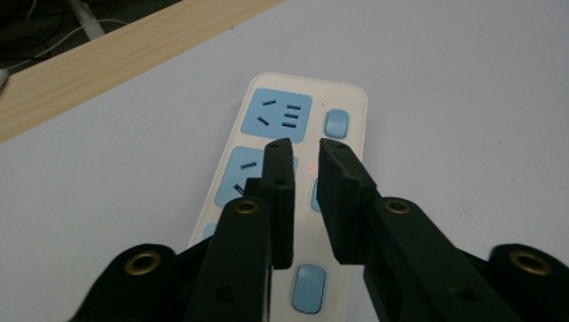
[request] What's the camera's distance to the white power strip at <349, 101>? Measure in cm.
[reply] 16.6 cm
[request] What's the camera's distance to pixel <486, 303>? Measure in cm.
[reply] 4.7 cm
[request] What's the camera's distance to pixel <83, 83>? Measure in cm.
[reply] 24.2 cm
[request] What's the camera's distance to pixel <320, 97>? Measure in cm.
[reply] 16.7 cm
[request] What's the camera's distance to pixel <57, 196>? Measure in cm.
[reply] 17.0 cm
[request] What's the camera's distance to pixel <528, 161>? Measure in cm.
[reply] 17.7 cm
